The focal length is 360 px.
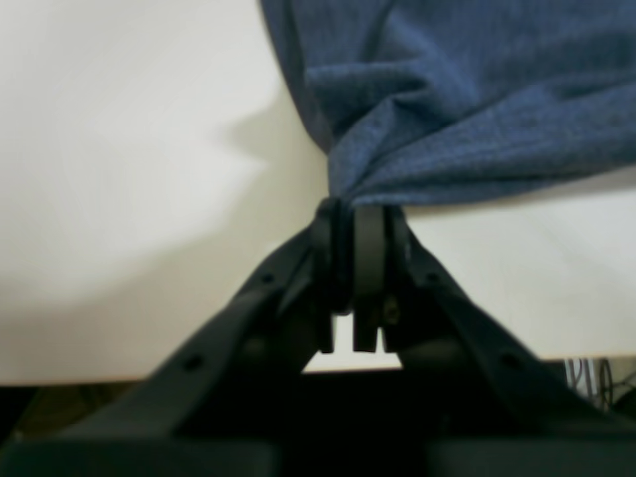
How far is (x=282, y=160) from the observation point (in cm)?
17.4

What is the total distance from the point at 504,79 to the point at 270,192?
112 millimetres

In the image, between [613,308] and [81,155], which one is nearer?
[613,308]

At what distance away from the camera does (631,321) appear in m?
0.143

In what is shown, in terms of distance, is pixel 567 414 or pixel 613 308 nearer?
pixel 567 414

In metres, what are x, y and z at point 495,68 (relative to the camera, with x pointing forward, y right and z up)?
(0.133, 0.069, 0.066)

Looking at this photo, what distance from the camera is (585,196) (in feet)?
0.476

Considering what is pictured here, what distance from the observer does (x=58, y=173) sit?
0.217 metres

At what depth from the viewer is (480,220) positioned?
0.159m

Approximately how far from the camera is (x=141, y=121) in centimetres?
19.7

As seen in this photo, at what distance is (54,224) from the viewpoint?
0.220m

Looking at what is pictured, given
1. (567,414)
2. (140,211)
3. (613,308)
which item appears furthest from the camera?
(140,211)

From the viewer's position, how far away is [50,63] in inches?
8.48

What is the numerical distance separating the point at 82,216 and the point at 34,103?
0.236 feet

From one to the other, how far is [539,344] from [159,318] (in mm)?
190

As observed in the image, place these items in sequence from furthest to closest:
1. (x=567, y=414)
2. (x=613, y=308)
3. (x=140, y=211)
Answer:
(x=140, y=211) → (x=613, y=308) → (x=567, y=414)

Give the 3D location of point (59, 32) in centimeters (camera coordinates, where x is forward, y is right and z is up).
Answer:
(21.3, -14.1, 11.3)

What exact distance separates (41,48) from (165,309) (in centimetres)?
16.3

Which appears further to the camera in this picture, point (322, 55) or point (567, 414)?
point (322, 55)

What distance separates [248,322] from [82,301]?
0.621 feet

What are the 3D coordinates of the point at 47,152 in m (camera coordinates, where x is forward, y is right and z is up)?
(0.219, -0.151, 0.049)

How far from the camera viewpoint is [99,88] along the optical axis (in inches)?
8.09

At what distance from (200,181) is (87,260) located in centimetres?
8.4
